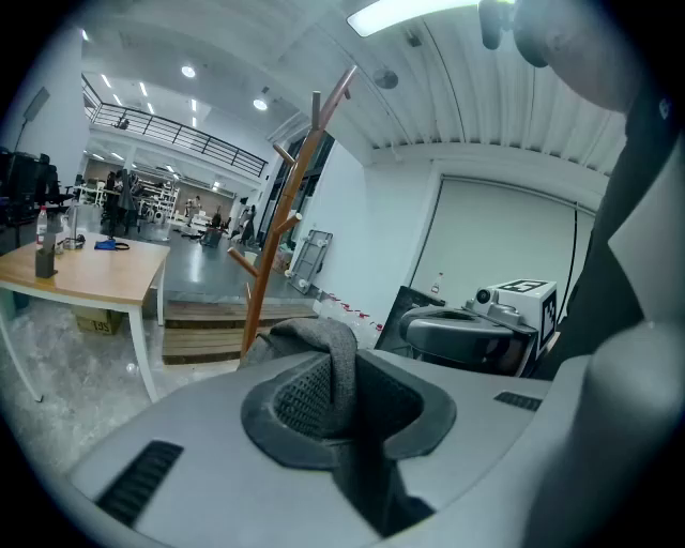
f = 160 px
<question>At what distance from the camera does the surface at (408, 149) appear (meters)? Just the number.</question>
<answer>1.808</answer>
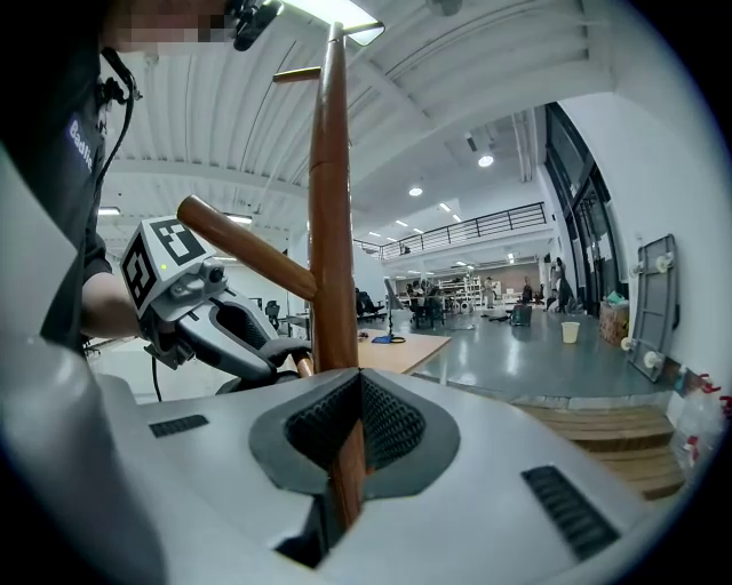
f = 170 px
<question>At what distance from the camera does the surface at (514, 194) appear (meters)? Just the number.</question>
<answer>3.914</answer>
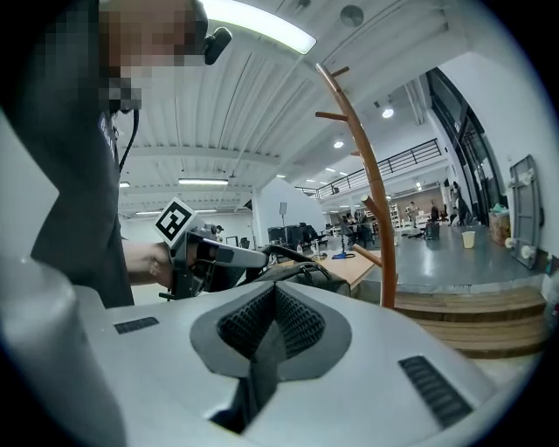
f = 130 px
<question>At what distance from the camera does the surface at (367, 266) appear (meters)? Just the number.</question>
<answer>0.952</answer>
